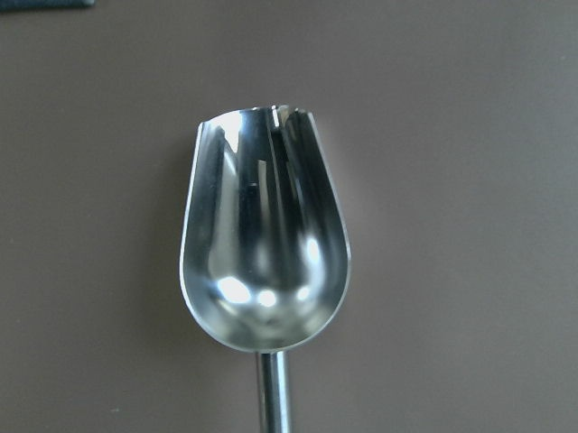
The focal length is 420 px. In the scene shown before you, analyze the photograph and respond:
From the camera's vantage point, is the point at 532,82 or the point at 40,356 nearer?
the point at 532,82

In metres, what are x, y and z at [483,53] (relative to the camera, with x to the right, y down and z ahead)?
(0.115, -0.096, 0.249)

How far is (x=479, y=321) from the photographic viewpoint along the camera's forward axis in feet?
0.841

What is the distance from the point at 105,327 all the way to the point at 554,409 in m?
0.299

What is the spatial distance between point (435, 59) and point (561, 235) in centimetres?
12.9

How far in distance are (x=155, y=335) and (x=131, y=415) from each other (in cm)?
6.3

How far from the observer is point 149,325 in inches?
11.57

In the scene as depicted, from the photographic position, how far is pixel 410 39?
0.255 meters

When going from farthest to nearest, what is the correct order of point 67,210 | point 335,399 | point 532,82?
point 67,210
point 335,399
point 532,82

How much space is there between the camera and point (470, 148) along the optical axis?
0.252 metres

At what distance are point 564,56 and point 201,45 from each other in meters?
0.222

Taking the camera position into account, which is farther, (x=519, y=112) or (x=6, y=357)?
(x=6, y=357)

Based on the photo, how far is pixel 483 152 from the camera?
0.251m

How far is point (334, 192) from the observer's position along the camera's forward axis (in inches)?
9.58

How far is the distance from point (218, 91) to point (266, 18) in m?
0.056

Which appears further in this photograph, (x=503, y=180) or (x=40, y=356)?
(x=40, y=356)

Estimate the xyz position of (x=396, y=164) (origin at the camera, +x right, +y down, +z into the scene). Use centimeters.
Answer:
(6.7, -3.2, 26.0)

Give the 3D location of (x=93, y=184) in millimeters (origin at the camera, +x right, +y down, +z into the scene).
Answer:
(-139, -22, 295)

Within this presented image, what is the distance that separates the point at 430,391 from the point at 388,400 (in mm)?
27

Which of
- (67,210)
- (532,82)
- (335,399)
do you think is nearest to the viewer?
(532,82)

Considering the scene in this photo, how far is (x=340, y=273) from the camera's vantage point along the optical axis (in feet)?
0.799

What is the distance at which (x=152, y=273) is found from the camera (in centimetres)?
29.2

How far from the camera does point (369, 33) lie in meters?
0.259
